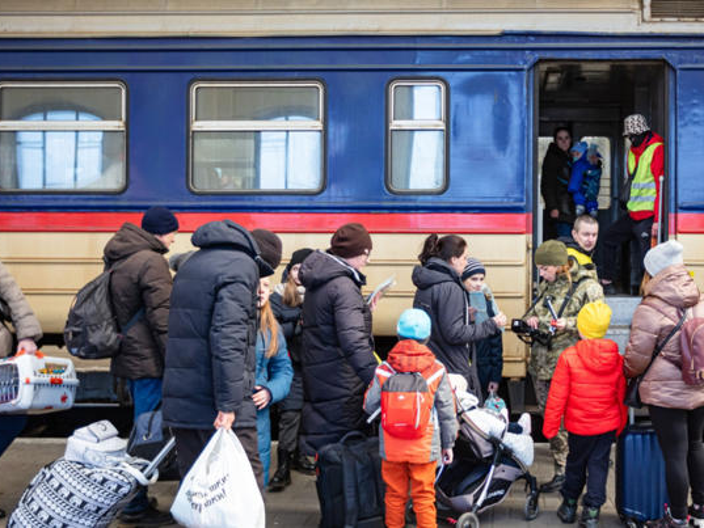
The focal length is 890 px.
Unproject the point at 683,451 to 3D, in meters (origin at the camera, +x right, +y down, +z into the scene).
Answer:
(1.83, 1.04, 4.83)

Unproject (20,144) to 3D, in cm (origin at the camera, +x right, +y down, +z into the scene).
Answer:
(-268, -96, 742)

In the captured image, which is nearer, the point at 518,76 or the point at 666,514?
the point at 666,514

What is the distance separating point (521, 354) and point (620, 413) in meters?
1.86

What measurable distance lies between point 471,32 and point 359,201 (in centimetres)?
159

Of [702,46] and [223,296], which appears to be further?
[702,46]

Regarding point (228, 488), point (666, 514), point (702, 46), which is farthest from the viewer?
point (702, 46)

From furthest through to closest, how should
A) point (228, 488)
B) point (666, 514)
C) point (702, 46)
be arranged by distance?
1. point (702, 46)
2. point (666, 514)
3. point (228, 488)

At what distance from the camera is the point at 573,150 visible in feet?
29.9

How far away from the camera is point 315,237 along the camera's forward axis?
23.4 feet

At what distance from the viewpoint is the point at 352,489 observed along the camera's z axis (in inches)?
198

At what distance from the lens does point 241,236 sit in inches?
179

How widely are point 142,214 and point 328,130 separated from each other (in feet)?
5.36

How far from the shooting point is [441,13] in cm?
704

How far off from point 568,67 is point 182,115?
3.64 m

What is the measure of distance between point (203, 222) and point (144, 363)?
2052 mm

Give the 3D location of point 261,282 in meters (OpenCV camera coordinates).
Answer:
(-0.51, 0.10, 5.07)

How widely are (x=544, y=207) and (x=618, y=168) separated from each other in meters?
0.92

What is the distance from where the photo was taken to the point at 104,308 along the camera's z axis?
17.7 feet

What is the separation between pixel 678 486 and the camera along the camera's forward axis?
4.81 m

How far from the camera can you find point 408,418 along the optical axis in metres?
4.57

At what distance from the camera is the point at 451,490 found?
5.30 meters

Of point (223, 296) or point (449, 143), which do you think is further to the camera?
point (449, 143)
